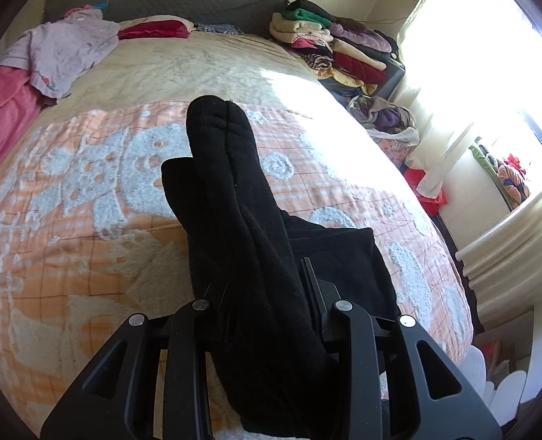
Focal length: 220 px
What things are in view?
Bed, patterned bedspread, dark cloth, folded clothes, pillow, curtain, gripper
How far would I have to move to get from the spot at (291, 306) to the spot at pixel (257, 256) in a straight line? I need it in inches. Format: JSON
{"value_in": 1.0}
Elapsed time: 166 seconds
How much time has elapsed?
166 seconds
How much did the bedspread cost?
I can't tell its price from the photo.
Quick one: depth of the spot at (202, 339)? I need it in inches. Format: JSON
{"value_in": 2.5}
The spot at pixel (257, 256) is how far from the camera? I need it in inches. Format: JSON
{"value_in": 3.5}
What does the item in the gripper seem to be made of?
Soft fabric
Who's closer to the camera, the spot at (347, 178) or the spot at (225, 163)? Format: JSON
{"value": "spot at (225, 163)"}
